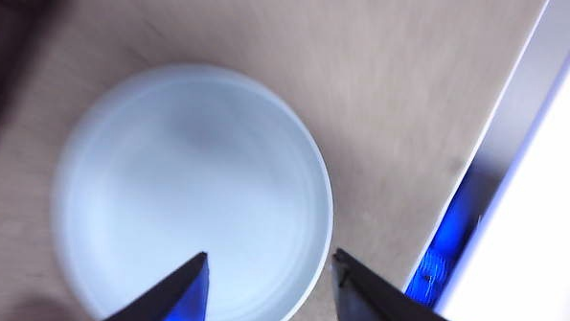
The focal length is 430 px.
Q: Along the approach axis only, how far from the fingertips to the plate at (192,205)? Measure in centimeters. Roughly is fine. Spell it out.
A: Eighteen centimetres.
Q: For alignment with the plate at (192,205), what lateral step should the arm take? Measure in centimeters. Roughly is fine. Spell it out.
A: Six centimetres to the left.
